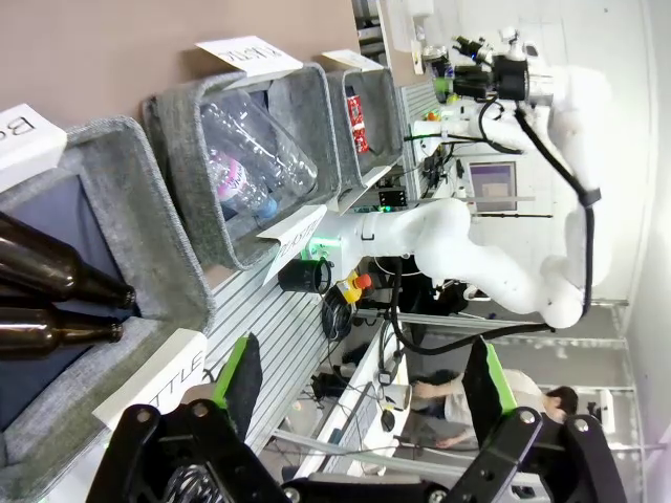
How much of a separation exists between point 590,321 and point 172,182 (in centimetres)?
417.5

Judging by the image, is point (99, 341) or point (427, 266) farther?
point (427, 266)

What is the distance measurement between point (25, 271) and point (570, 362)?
3.933 metres

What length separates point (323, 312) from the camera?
3.533 ft

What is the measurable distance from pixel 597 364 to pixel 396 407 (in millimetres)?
2959

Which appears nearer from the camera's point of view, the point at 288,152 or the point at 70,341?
the point at 70,341

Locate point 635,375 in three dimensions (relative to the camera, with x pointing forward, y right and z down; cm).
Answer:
(268.9, 286.6, 113.3)

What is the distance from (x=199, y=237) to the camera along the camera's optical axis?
1.376ft

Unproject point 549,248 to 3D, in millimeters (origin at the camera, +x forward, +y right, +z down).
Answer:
(3229, 2039, -78)

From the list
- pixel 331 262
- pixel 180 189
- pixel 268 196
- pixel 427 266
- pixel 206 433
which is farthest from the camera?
pixel 331 262

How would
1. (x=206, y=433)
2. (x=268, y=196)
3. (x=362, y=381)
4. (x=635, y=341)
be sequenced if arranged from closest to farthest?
(x=206, y=433) → (x=268, y=196) → (x=362, y=381) → (x=635, y=341)

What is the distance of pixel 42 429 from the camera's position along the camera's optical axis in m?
0.242

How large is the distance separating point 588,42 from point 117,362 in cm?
350.7

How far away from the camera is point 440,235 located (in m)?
0.814

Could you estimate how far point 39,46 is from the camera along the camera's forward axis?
248 millimetres

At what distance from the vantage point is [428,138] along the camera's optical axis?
1902 millimetres

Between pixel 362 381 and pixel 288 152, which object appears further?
pixel 362 381

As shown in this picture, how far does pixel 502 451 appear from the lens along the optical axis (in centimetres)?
8.2

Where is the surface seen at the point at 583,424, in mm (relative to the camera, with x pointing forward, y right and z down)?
(89, 75, 51)

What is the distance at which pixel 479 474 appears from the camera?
76mm

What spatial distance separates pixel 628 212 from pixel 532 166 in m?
1.061

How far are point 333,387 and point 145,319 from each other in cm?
74.8

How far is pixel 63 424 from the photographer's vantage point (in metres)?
0.252
